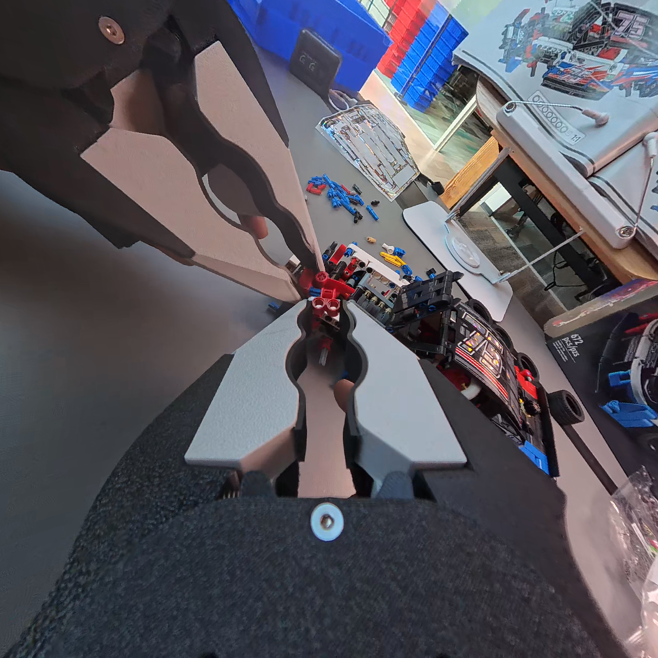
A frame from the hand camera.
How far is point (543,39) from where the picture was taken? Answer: 31.3 centimetres.
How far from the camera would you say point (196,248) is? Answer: 10.7 centimetres.
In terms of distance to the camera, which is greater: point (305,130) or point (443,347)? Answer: Point (305,130).
